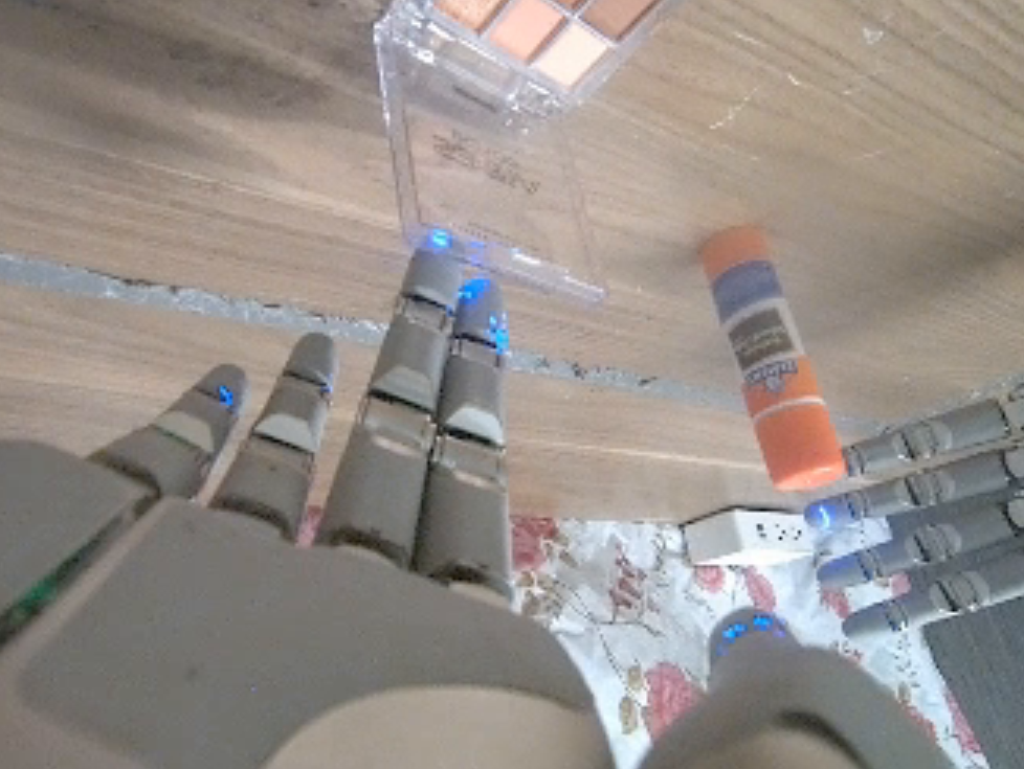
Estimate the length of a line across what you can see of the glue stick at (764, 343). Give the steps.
Actual span ≈ 10.7 cm
Edges: (727, 229), (813, 488)
Span in the image = sqrt((813 - 727)^2 + (488 - 229)^2) = 273 px
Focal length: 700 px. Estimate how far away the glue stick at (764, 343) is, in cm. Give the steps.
Distance from the camera = focal length * actual span / span in the image = 700 * 10.7 / 273 = 27.4 cm
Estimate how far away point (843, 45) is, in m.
0.226
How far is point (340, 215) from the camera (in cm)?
26.8
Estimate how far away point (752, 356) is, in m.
0.288
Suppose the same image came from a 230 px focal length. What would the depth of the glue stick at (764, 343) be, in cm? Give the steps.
Distance from the camera = focal length * actual span / span in the image = 230 * 10.7 / 273 = 9.0 cm
